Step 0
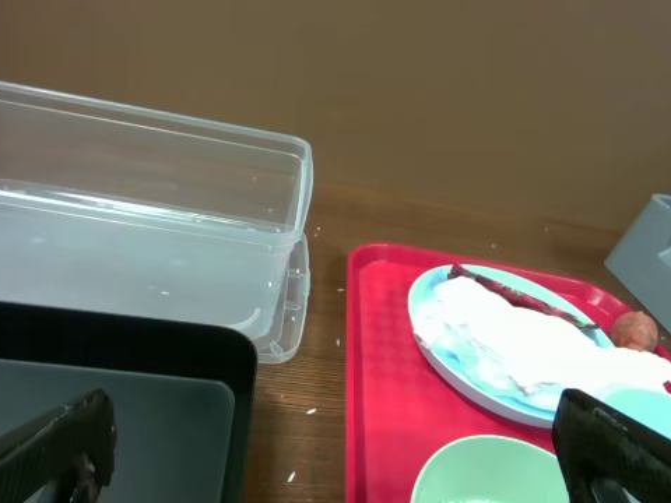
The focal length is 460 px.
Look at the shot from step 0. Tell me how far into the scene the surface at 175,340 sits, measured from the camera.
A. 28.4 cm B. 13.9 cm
A
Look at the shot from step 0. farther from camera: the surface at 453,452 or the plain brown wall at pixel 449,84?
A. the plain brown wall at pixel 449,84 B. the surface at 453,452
A
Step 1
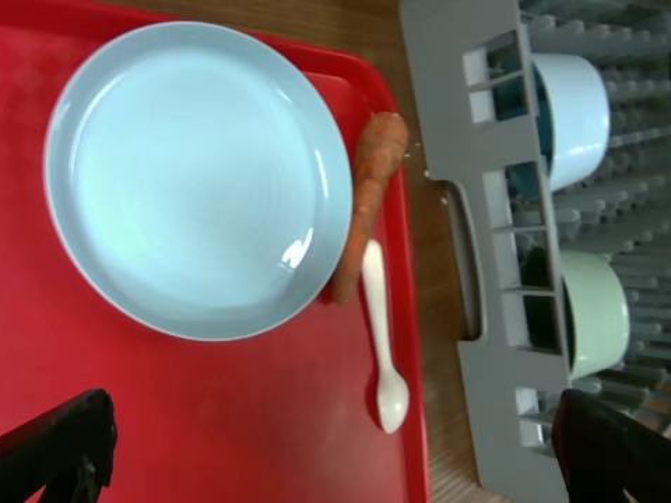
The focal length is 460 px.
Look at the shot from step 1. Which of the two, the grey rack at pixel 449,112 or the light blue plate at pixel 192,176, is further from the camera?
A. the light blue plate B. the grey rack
B
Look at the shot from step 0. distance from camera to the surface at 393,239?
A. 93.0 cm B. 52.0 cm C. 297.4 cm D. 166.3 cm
B
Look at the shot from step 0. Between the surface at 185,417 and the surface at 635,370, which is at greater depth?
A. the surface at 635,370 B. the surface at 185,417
A
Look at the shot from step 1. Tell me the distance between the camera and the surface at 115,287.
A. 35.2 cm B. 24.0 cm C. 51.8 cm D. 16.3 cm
B
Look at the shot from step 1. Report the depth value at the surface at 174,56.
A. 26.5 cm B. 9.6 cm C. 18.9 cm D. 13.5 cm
A
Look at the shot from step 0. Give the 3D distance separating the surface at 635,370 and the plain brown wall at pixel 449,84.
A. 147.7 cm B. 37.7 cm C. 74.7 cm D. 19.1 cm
B
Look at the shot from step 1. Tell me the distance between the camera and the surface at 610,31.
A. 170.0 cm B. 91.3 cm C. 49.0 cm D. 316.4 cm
C
